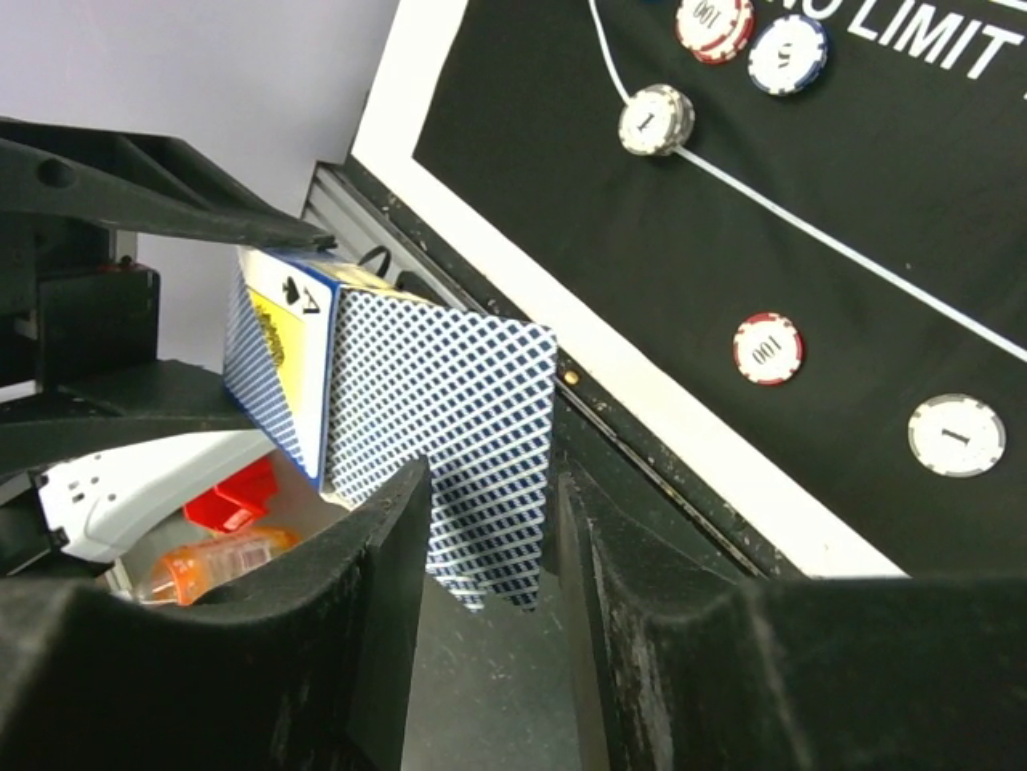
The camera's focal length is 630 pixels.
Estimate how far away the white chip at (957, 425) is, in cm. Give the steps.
Real size ≈ 4.1 cm
Edge pixels: (957, 394), (957, 476)
Size in the image = 476 - 394 = 82 px
Depth = focal length × real size / size in the image = 630 × 4.1 / 82 = 31.5 cm
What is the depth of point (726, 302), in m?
0.391
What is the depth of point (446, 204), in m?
0.552
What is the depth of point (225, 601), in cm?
7.0
